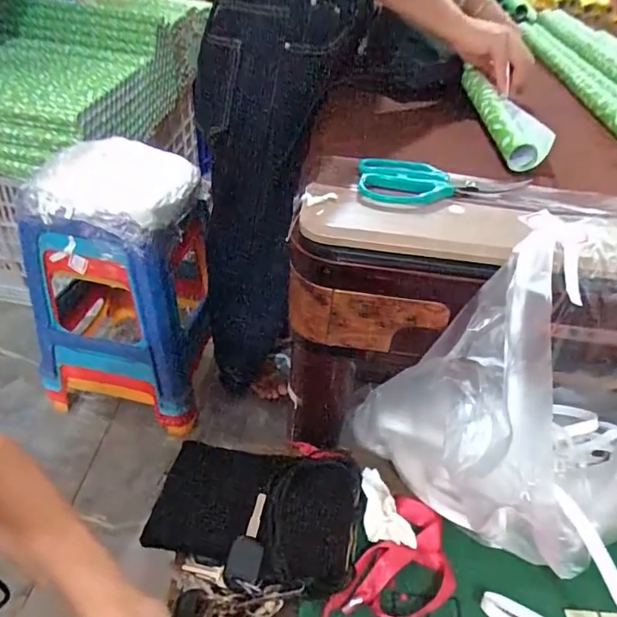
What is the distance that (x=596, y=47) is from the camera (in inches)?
30.31

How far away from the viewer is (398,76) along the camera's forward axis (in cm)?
75.9

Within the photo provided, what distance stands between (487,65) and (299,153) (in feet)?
1.53

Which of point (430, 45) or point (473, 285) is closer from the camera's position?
point (473, 285)

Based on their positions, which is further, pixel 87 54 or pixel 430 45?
pixel 87 54

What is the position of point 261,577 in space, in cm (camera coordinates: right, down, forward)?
(-4.0, 23.1, 41.2)

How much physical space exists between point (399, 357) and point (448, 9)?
1.572ft

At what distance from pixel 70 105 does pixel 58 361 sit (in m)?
0.56

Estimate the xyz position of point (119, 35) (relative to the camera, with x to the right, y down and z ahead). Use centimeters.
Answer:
(-54.4, -78.3, 137.8)

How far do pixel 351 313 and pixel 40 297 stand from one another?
0.78 metres

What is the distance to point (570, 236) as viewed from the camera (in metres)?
0.39

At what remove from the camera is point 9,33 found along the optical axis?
138.6 cm

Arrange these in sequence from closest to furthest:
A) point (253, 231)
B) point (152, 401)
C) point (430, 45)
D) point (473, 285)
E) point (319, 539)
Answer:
point (473, 285) → point (319, 539) → point (430, 45) → point (152, 401) → point (253, 231)

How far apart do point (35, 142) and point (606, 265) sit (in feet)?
3.78

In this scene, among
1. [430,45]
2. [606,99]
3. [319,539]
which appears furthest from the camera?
[430,45]

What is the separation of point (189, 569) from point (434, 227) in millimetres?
367

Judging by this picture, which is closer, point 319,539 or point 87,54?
point 319,539

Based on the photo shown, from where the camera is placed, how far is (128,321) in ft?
4.24

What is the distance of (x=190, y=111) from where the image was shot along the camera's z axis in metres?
1.86

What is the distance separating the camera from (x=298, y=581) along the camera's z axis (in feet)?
1.35

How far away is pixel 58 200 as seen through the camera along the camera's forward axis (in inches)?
32.45

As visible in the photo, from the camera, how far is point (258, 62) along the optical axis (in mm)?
868

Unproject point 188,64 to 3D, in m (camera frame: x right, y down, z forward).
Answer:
(-0.428, -0.874, 1.716)
